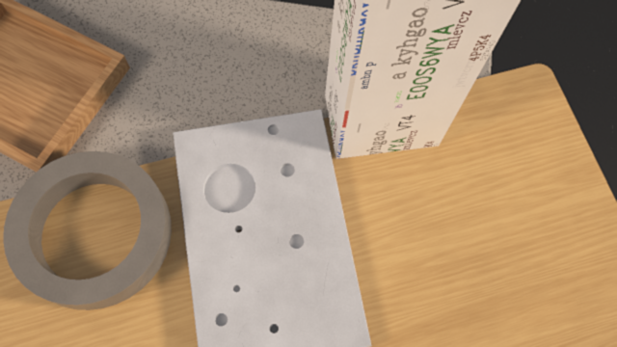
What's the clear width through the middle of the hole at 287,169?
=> About 11mm.
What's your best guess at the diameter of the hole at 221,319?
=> About 9mm.
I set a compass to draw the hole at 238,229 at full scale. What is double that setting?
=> About 5mm.
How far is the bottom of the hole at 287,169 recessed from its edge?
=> About 4mm.
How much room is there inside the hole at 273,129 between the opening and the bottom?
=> About 4mm.
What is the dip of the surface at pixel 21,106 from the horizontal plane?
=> About 0 degrees.
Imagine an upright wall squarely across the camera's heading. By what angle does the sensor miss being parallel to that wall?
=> About 69 degrees.
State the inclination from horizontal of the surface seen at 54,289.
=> About 0 degrees.
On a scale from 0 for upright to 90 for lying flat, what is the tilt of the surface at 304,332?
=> About 90 degrees.
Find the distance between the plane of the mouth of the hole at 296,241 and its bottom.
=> About 4mm.
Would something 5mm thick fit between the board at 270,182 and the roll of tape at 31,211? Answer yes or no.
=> Yes.
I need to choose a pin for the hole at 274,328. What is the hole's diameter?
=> About 6mm.
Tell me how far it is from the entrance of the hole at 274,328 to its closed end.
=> About 8mm.
